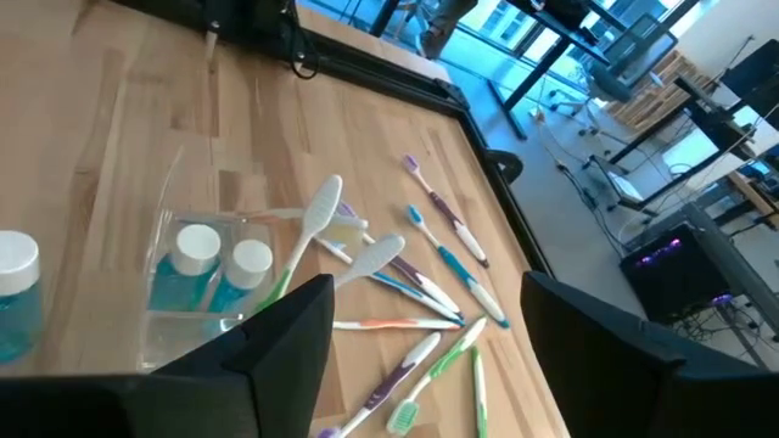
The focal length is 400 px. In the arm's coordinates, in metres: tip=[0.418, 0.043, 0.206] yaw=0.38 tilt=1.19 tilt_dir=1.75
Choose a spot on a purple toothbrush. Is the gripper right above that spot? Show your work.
Purple toothbrush: at (415, 357)
Spot straight below the gripper: below the image
Gap right in the image ≈ 0.116 m
Gap up in the image ≈ 0.096 m
Image right, in the arm's axes = (cos(yaw), sin(yaw)) = (cos(0.38), sin(0.38)) = (0.929, 0.371)
Image up, in the arm's axes = (-sin(yaw), cos(yaw)) = (-0.371, 0.929)
Move = gap right * image right + gap up * image up = 0.116 * (0.929, 0.371) + 0.096 * (-0.371, 0.929) = (0.072, 0.132) m
New position = tip + move = (0.418, 0.043) + (0.072, 0.132) = (0.490, 0.175) m
Length of the move = sqrt(0.072^2 + 0.132^2) = 0.150 m
Lined up (within 0.02 m)? 0.150 >= 0.02, so no
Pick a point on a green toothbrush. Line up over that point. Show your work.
Green toothbrush: at (404, 414)
Spot straight below the gripper: below the image
Gap right in the image ≈ 0.106 m
Gap up in the image ≈ 0.046 m
Image right, in the arm's axes = (cos(yaw), sin(yaw)) = (cos(0.38), sin(0.38)) = (0.929, 0.371)
Image up, in the arm's axes = (-sin(yaw), cos(yaw)) = (-0.371, 0.929)
Move = gap right * image right + gap up * image up = 0.106 * (0.929, 0.371) + 0.046 * (-0.371, 0.929) = (0.081, 0.082) m
New position = tip + move = (0.418, 0.043) + (0.081, 0.082) = (0.499, 0.125) m
Length of the move = sqrt(0.081^2 + 0.082^2) = 0.115 m
Lined up before the move (within 0.02 m)? 0.115 >= 0.02, so no
